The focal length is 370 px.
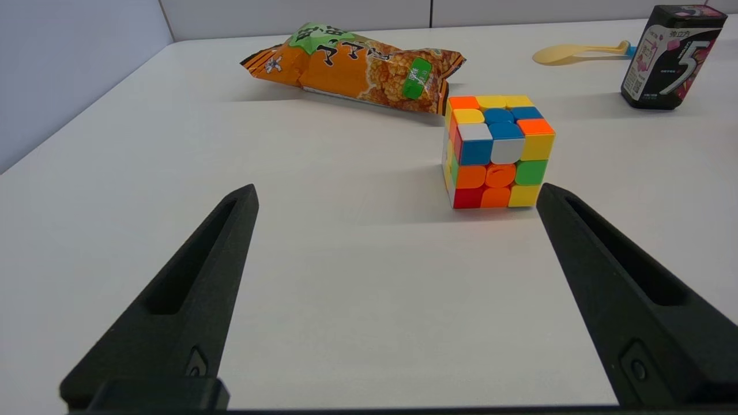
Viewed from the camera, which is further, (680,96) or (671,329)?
(680,96)

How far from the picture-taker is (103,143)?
1.150ft

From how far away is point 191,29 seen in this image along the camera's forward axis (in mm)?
575

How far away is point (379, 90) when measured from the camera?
35.7cm

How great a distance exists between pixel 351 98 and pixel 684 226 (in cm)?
29.7

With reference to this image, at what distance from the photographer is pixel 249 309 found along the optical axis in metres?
0.203

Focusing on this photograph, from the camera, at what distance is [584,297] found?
0.095 m

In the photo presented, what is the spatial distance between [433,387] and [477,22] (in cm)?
56.3

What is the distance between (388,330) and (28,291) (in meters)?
0.216

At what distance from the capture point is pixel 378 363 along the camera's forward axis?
17.7cm

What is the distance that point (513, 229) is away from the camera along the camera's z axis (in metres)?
0.240

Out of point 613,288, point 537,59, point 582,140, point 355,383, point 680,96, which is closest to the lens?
point 613,288

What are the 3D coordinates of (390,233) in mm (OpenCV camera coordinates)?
(10, 14, 242)

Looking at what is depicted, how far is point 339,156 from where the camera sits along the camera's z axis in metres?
0.313

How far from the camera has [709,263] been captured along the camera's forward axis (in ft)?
0.696

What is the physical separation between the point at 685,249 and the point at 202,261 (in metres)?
0.263

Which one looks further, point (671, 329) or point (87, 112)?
point (87, 112)

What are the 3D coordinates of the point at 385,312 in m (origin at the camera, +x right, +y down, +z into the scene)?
(0.006, 0.053, 0.198)

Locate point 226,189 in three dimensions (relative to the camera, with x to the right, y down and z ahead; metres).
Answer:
(-0.115, -0.018, 0.287)

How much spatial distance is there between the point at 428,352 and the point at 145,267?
180mm

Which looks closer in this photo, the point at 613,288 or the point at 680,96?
the point at 613,288

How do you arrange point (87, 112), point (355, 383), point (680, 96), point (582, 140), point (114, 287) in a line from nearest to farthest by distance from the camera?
point (355, 383), point (114, 287), point (582, 140), point (680, 96), point (87, 112)

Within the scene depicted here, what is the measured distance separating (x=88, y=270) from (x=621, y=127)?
42.6 cm
